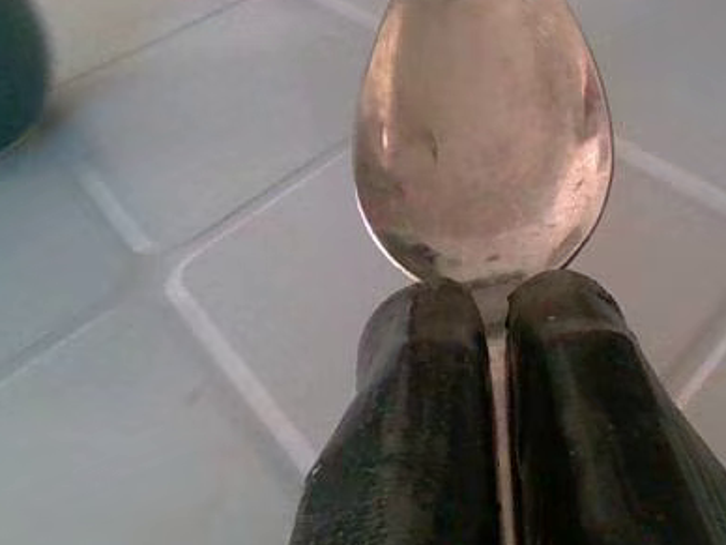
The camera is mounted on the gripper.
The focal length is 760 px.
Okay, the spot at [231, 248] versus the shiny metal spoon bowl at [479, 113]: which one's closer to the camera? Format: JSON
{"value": "shiny metal spoon bowl at [479, 113]"}
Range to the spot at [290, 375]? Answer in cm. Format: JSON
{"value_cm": 13.5}
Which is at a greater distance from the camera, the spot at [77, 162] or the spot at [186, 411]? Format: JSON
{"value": "spot at [77, 162]"}
